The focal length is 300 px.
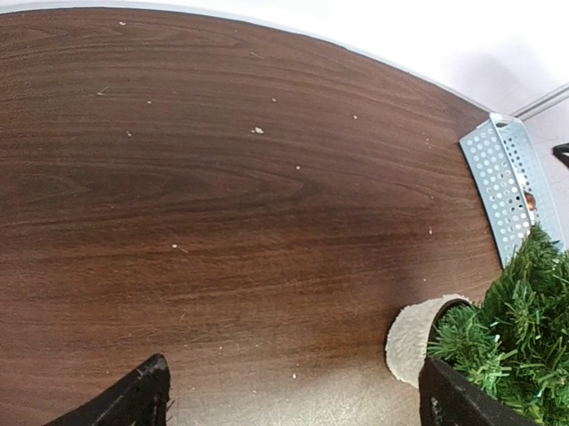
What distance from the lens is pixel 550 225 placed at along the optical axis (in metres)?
0.479

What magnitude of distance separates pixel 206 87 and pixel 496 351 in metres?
0.330

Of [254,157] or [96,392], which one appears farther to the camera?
[254,157]

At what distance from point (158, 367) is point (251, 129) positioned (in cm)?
24.9

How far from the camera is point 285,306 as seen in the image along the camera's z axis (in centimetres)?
25.7

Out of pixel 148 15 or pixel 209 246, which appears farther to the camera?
pixel 148 15

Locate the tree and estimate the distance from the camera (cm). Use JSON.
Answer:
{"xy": [519, 328], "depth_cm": 12.9}

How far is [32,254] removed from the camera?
17.4cm

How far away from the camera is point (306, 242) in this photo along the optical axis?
283mm

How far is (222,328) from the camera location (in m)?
0.229

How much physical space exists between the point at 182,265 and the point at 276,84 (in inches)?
8.87

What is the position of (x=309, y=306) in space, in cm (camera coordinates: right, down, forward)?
(1.6, 7.7, 26.7)

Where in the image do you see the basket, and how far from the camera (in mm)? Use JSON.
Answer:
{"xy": [506, 182], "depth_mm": 400}

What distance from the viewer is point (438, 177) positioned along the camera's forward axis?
409mm

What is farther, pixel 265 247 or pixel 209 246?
pixel 265 247

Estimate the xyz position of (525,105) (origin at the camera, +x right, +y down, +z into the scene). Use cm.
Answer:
(65.5, -33.0, 62.2)

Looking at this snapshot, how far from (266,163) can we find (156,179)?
10.5 cm

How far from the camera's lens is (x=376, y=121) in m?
0.378

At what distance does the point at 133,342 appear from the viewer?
19.6 cm
